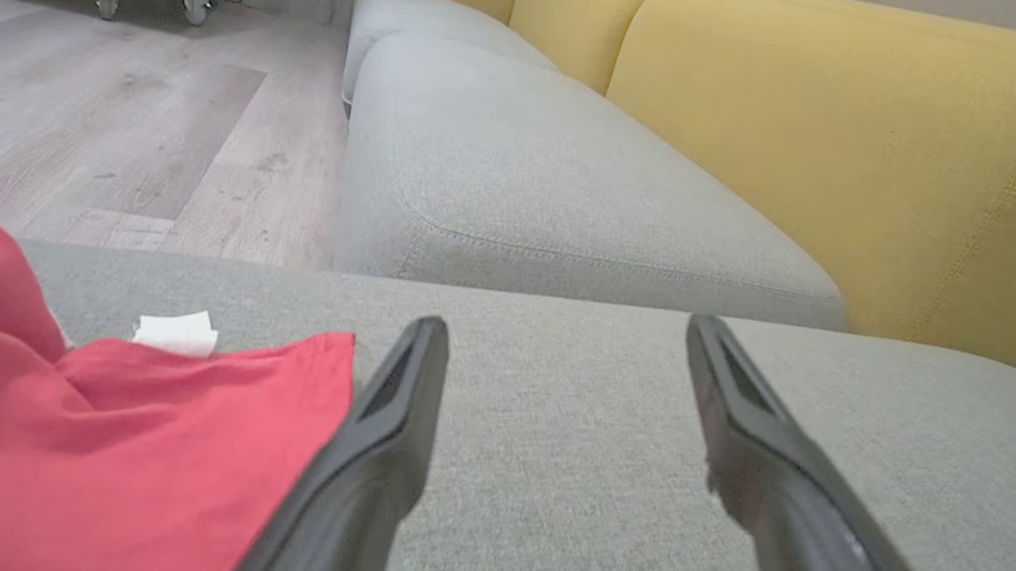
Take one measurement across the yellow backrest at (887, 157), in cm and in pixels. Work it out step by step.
Real span ≈ 41.9 cm
Edges: (850, 316), (921, 14)
Apparent span = √((921 - 850)² + (316 - 14)²) = 310 px
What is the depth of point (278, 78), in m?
1.97
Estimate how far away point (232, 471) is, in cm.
18.2
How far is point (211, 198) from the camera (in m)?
1.13
